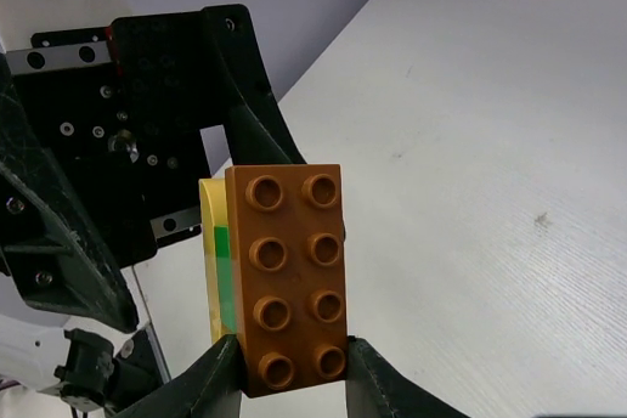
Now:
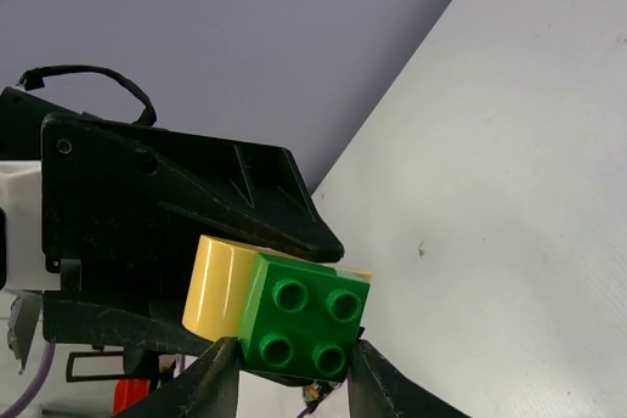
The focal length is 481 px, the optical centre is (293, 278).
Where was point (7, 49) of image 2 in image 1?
out of view
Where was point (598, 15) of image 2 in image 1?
[380, 135]
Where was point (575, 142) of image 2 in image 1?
[367, 226]
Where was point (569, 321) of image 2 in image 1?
hidden
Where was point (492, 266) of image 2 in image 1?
hidden
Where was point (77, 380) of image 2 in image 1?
out of view
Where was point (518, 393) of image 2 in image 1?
out of view
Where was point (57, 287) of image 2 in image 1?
moved
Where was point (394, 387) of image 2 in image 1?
on the gripper
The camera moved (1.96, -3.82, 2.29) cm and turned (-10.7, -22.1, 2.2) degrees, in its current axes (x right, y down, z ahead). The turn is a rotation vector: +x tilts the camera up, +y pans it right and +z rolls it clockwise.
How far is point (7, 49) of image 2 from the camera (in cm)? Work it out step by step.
Match in image 1: out of view, so can't triangulate
Depth by eye: about 61.8 cm
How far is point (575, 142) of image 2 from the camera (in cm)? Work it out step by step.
Match in image 1: (367, 226)
Lens distortion: small
With the camera's turn undone = (367, 226) rotated by (10.7, 22.1, -2.2) degrees = (585, 108)
Parallax in y = 108 - 142 = -34 px
Pixels from centre = 108 - 278 = -170 px
Depth = (focal length * move down - pixels from centre * move ahead) / parallax = (481 * (-3.82) - (-170) * 2.29) / (-34) = (-1837.42 - (-389.3)) / (-34) = -1448.12 / (-34) = 42.6 cm
